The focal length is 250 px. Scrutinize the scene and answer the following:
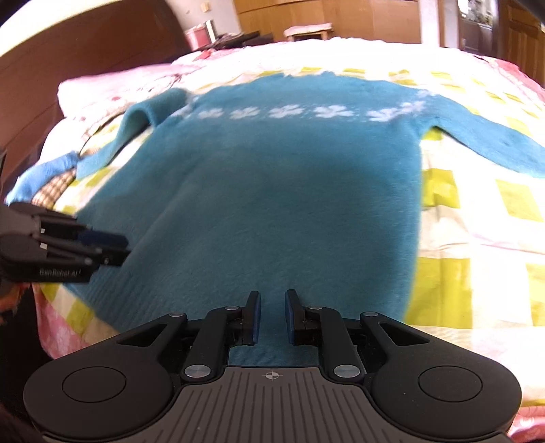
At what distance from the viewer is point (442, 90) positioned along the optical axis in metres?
0.342

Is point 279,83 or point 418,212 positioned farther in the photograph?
point 279,83

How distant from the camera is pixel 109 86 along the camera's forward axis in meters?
0.764

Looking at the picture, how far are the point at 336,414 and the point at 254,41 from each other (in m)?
1.877

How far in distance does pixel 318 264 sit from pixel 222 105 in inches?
14.87

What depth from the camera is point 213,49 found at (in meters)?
1.273

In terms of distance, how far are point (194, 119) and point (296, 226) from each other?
12.60 inches

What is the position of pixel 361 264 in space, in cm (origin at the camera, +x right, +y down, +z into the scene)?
(6.1, 2.0, 16.8)

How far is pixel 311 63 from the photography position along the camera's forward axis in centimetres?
59.1

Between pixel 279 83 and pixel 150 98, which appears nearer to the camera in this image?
pixel 150 98

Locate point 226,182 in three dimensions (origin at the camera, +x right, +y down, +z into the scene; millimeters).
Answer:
(-48, -55, 256)

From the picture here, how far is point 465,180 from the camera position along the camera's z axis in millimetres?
199

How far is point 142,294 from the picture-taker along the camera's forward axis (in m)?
0.190

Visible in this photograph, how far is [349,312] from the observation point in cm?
15.0

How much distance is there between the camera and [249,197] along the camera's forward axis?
23.4 cm

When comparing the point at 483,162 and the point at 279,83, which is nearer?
the point at 483,162

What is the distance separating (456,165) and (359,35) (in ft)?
7.203
